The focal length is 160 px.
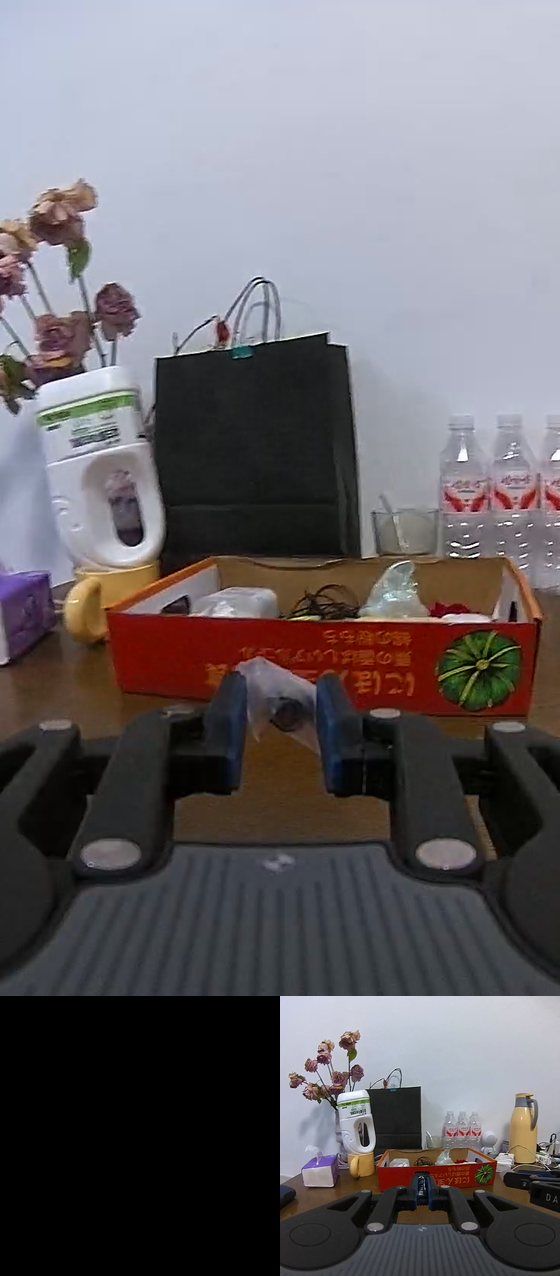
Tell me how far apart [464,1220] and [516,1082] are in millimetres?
974

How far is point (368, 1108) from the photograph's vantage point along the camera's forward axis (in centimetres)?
51.6

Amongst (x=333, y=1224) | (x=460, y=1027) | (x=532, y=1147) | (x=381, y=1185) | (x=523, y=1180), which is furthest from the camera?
(x=460, y=1027)

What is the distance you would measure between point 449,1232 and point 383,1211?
3.3cm

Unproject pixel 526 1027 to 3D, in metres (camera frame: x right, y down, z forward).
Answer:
(0.719, -0.751, 0.735)

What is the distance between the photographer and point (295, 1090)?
0.751m

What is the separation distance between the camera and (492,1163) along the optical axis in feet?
1.367

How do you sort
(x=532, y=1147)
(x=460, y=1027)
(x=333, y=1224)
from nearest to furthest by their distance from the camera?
(x=333, y=1224)
(x=532, y=1147)
(x=460, y=1027)

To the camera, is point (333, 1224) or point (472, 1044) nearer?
point (333, 1224)

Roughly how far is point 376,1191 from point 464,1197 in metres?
0.371

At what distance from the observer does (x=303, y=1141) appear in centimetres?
79.0

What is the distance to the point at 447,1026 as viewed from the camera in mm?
741

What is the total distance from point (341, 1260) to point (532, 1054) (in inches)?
47.19

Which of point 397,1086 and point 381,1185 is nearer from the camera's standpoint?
point 381,1185

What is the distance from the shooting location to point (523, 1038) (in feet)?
2.453

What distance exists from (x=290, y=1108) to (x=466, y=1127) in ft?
3.456

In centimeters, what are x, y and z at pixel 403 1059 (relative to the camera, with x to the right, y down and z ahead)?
(-8.7, -39.3, 76.0)

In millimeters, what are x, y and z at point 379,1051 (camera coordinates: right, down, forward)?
(-213, -447, 749)

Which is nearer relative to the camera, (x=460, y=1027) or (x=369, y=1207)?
(x=369, y=1207)

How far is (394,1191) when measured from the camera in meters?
0.092

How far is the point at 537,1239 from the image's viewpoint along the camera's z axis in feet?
0.130

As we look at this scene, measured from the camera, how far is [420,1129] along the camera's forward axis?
684 mm

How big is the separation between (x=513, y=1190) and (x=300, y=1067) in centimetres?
121.8
